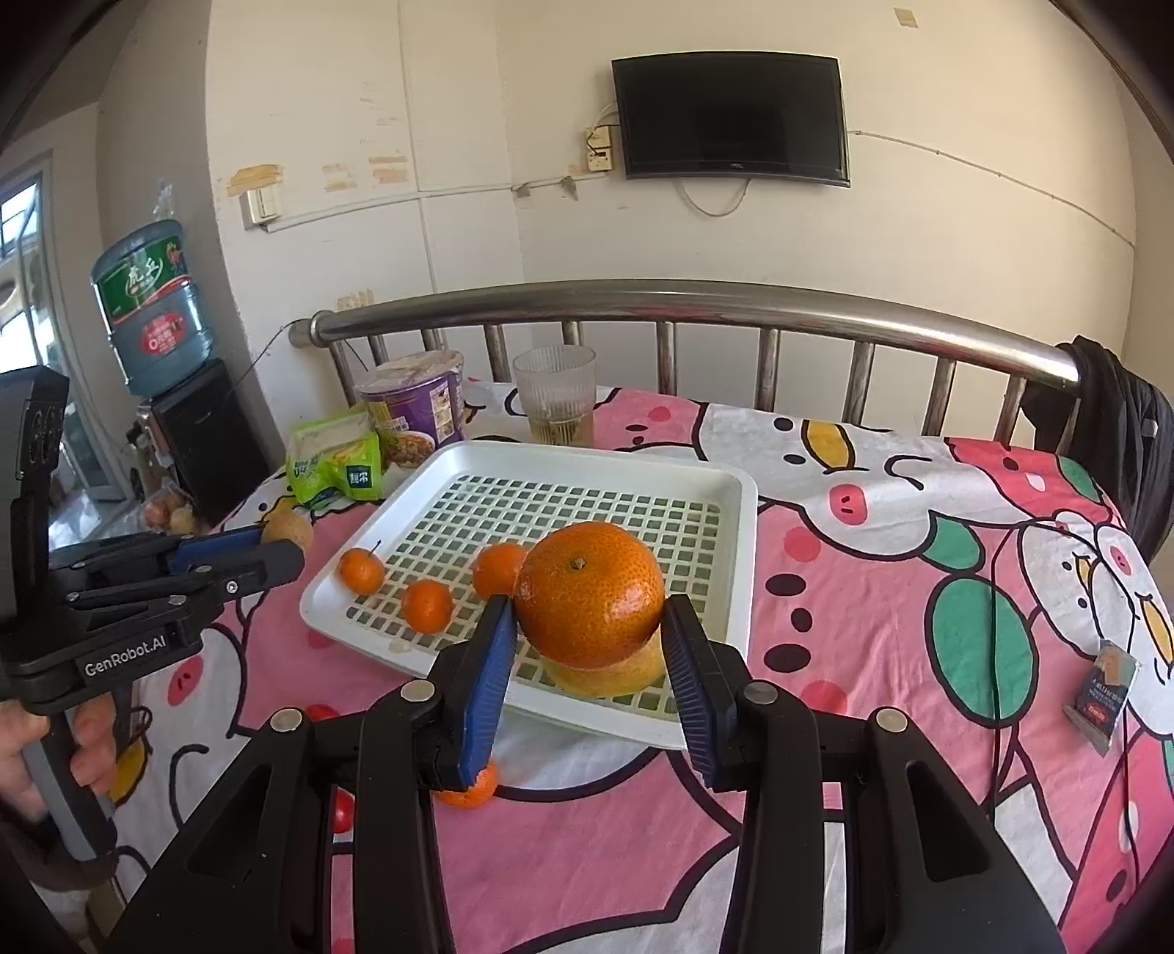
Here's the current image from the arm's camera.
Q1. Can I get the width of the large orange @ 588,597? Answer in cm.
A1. 3.9

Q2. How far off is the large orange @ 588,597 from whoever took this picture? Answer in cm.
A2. 10.5

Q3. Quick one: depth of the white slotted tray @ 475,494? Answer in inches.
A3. 16.9

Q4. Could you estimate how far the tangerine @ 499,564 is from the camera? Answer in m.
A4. 0.295

